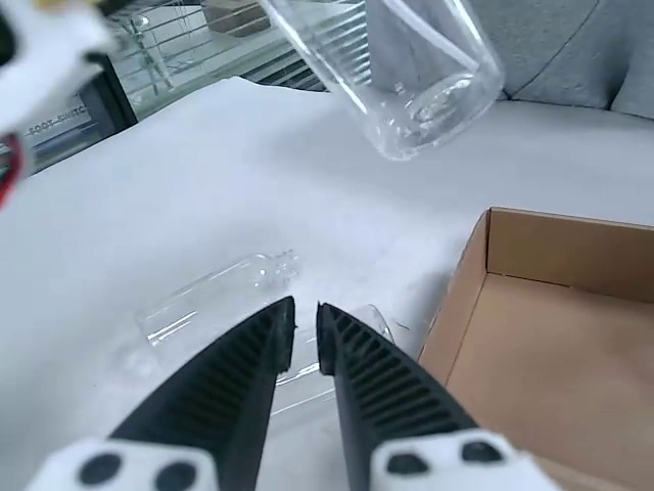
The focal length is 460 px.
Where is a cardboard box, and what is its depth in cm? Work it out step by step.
Position in the image: (542, 338)
Edge pixels: (536, 213), (536, 455)
Apparent size = 455 - 213 = 242 px
Real size ≈ 12.7 cm
Depth = focal length · real size / apparent size = 460 · 12.7 / 242 = 24.1 cm
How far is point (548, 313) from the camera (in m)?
0.27
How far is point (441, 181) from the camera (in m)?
0.41
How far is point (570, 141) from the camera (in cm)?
40.7
